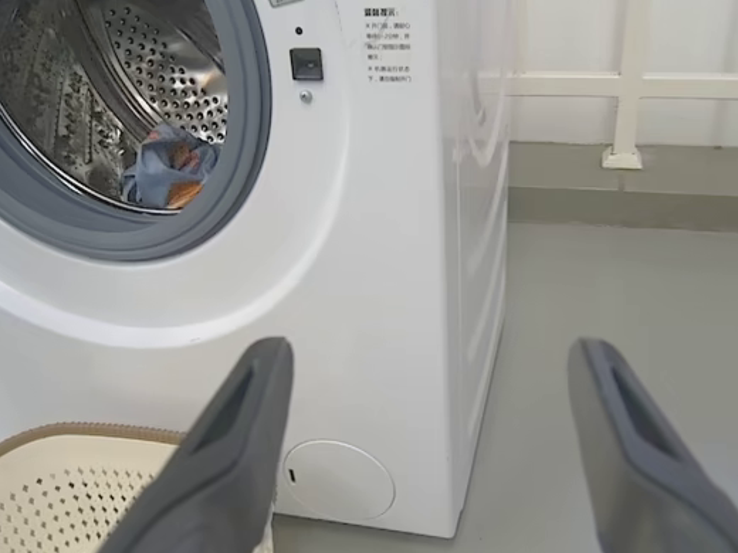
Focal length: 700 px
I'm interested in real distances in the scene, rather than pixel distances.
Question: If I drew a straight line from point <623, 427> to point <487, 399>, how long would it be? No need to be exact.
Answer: 760mm

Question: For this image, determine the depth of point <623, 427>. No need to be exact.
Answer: 82mm

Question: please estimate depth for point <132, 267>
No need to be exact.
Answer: 587mm

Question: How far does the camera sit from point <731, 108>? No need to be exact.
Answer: 1215mm

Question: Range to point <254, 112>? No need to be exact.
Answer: 478mm

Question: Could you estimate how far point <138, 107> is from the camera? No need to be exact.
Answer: 844mm

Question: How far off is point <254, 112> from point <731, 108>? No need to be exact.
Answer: 1054mm

